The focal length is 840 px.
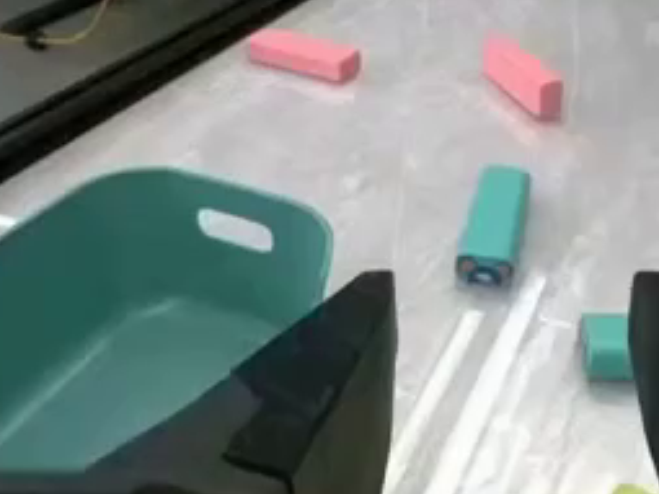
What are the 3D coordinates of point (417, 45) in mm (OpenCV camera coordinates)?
(62, -142, 575)

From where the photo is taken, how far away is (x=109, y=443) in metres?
0.30

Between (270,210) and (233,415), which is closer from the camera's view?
(233,415)

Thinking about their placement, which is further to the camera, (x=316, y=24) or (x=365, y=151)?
(x=316, y=24)

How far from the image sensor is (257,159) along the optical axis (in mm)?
455

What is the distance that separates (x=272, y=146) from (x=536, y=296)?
7.16 inches

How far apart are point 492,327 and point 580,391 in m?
0.05

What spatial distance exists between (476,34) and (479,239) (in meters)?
0.27

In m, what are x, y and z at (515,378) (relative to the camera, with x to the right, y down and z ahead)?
(0.070, 0.049, 0.314)

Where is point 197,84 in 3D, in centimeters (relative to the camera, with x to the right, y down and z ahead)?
(-8.2, -10.4, 53.5)

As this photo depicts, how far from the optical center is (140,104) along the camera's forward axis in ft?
1.69

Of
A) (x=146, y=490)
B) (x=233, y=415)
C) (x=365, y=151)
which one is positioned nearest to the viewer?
(x=146, y=490)

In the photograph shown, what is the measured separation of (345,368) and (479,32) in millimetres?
549

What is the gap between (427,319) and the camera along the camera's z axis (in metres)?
0.34

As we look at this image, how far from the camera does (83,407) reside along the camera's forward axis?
1.023 ft

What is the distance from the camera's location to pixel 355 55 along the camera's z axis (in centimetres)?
52.5

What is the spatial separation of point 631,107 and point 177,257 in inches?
11.66

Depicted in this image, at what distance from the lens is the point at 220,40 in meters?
0.58

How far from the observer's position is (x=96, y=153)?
468mm

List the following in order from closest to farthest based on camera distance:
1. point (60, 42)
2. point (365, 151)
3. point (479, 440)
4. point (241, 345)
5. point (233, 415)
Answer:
point (233, 415) → point (479, 440) → point (241, 345) → point (365, 151) → point (60, 42)

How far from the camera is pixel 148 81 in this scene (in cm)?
52.9

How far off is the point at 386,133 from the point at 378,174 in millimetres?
43

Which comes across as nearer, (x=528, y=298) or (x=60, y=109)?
(x=528, y=298)
